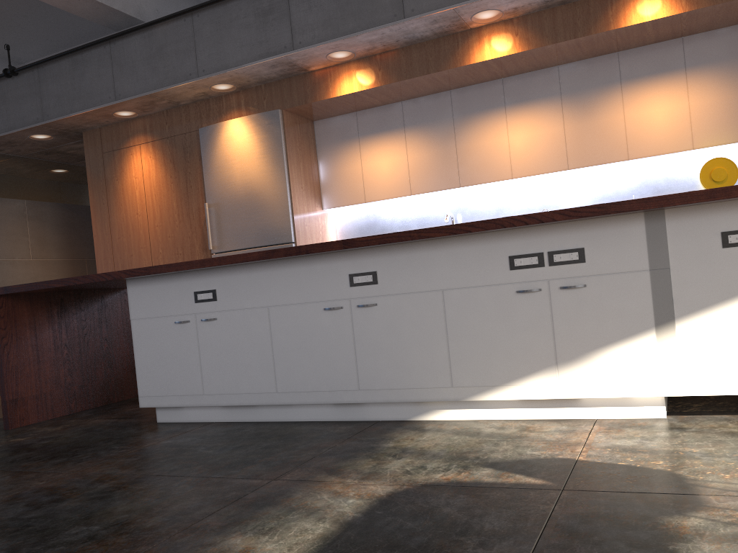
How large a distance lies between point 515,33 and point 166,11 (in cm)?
361

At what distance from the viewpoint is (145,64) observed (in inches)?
233

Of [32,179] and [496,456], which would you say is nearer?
[496,456]

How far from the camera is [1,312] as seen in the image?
4.31 m

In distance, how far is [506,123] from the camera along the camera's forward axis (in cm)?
564

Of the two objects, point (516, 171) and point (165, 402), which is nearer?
point (165, 402)

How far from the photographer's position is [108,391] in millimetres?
5055

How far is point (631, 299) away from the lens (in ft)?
9.16

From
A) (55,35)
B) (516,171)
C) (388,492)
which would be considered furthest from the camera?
(55,35)

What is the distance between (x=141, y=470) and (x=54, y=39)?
660cm

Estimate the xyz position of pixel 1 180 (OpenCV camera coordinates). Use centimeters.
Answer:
(-459, -128, 742)

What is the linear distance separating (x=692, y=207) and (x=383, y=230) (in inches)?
157

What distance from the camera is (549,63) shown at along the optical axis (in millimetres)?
5374

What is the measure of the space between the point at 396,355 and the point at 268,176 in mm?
3260

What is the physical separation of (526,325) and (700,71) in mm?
3294

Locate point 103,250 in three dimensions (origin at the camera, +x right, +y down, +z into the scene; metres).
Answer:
(-3.17, -0.44, 6.90)

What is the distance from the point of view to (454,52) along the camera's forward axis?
17.2 feet

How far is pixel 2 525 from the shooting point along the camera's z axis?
7.36ft

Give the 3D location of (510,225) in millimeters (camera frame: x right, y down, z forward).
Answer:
(514, -291, 2870)

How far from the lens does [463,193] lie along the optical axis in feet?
19.9

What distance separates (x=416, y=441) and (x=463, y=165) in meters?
3.52

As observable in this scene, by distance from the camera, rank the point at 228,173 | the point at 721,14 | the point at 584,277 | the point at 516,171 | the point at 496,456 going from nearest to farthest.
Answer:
the point at 496,456 < the point at 584,277 < the point at 721,14 < the point at 516,171 < the point at 228,173

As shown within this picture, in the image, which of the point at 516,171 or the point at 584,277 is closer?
the point at 584,277
